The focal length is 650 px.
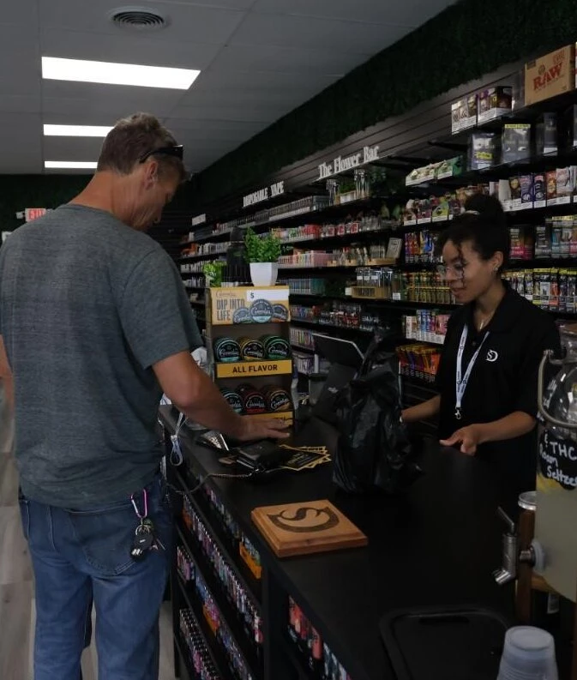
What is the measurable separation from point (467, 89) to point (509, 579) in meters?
4.27

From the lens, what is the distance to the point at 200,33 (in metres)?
5.02

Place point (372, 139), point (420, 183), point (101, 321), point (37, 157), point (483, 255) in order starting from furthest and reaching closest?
point (37, 157), point (372, 139), point (420, 183), point (483, 255), point (101, 321)

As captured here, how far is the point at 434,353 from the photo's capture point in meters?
4.85

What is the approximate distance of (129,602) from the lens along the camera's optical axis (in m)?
1.68

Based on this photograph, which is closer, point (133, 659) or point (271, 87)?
point (133, 659)

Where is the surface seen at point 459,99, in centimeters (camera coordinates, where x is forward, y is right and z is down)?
(461, 121, -170)

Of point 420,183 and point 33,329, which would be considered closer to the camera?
point 33,329

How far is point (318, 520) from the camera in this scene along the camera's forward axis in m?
1.45

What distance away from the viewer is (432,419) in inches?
187

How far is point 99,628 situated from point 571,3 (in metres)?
3.85

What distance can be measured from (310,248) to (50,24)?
11.5 ft

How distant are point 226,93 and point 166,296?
5.79m

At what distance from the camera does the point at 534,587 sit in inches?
37.8

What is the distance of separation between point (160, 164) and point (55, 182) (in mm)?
12152

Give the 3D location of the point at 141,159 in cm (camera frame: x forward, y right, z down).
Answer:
(171, -39, -48)

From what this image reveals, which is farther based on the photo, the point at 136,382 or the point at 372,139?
the point at 372,139

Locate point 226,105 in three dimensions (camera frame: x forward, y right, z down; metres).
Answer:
(7.35, -0.70, -2.64)

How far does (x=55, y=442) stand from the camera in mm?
1587

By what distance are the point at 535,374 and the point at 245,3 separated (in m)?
3.45

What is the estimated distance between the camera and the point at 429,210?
182 inches

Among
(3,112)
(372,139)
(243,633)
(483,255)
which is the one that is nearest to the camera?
(243,633)

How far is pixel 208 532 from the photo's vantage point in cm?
227
